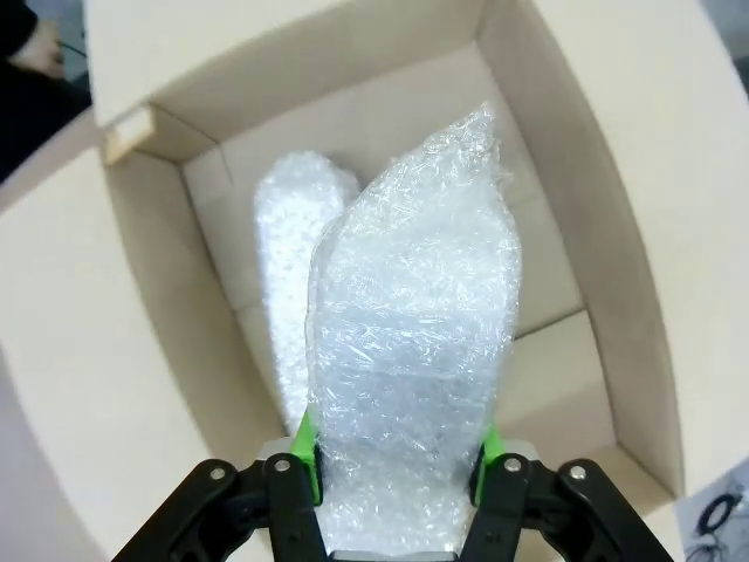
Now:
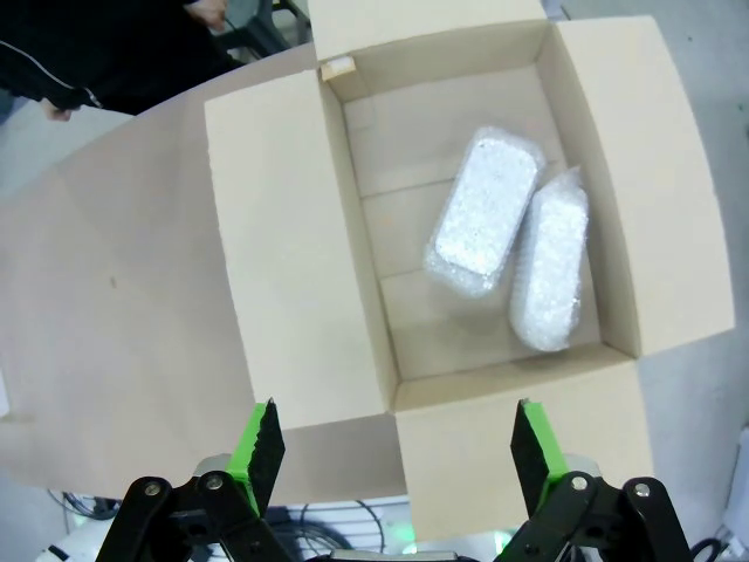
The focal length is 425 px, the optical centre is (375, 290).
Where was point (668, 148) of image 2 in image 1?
[723, 173]
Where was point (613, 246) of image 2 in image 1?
[643, 347]
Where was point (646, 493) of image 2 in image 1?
on the gripper
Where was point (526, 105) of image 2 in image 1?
[469, 112]
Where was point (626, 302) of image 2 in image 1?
[662, 427]
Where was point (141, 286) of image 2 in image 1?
[22, 441]
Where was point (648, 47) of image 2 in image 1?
out of view
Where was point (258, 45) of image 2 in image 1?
hidden
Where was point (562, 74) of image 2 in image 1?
[529, 55]
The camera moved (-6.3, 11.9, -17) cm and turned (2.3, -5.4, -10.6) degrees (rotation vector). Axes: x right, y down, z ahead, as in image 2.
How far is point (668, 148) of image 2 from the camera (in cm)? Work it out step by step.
Match in image 1: (723, 173)
Lens distortion: too large to triangulate
Estimated depth ~ 33.1 cm
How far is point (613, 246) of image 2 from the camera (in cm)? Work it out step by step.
Match in image 1: (643, 347)
Lens distortion: too large to triangulate
Estimated depth ~ 37.4 cm
